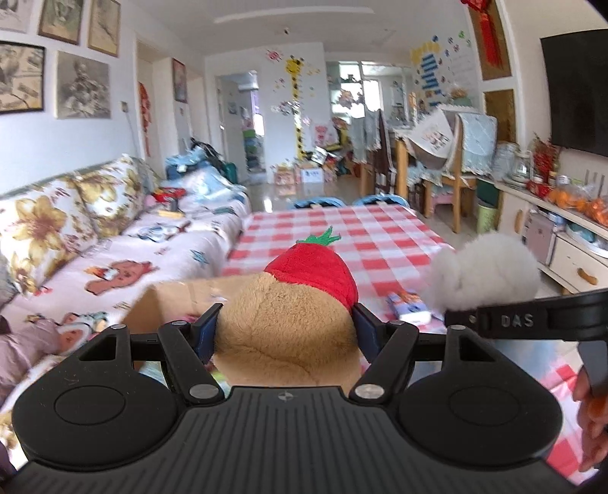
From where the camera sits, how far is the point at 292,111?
3.71 m

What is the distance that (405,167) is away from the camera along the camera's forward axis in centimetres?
188.8

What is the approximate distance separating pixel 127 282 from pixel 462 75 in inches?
103.08

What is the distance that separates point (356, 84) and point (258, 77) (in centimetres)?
172.3

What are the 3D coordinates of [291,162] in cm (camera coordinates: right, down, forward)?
(4.5, -113.2, 395.8)

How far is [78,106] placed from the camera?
1.11m

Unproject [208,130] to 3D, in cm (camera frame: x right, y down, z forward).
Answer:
(-112.3, -154.9, 365.1)

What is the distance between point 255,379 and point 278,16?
3.40 metres

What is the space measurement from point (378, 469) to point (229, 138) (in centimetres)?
445.0

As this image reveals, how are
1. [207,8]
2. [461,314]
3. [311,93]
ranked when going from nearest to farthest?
[461,314] < [207,8] < [311,93]

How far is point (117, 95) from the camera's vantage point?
1.49 m

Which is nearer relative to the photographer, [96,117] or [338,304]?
[338,304]

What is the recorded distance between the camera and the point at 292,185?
3878 millimetres

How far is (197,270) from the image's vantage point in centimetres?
85.6

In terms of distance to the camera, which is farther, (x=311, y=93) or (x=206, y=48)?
(x=311, y=93)

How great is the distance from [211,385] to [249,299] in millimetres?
54

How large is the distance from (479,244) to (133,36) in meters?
2.53

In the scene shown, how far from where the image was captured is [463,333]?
79mm

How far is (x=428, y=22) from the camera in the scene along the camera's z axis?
1.93m

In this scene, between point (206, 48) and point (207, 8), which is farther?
point (206, 48)

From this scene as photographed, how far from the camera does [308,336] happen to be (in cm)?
10.5

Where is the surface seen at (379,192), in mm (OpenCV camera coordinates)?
(757, -403, 2244)

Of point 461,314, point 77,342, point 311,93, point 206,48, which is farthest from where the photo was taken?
point 311,93
